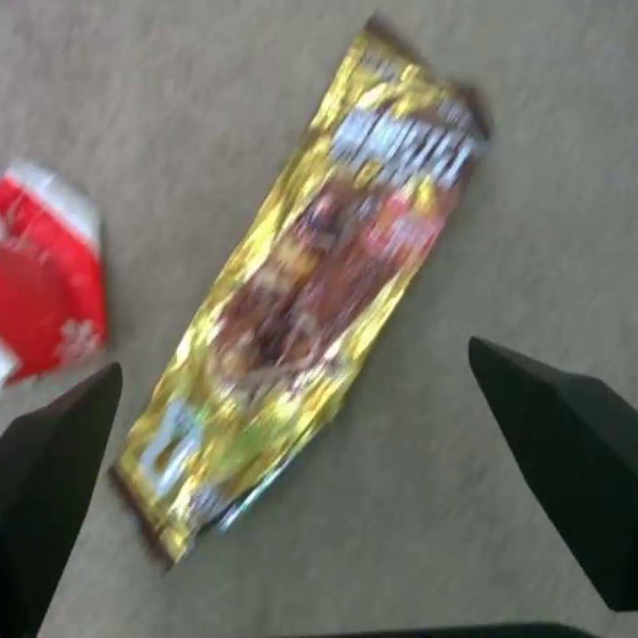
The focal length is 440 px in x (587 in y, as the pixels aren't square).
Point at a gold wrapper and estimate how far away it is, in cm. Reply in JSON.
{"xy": [315, 293], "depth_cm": 18.4}
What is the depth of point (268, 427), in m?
0.182
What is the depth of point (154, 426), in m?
0.204
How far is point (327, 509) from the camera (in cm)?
18.4
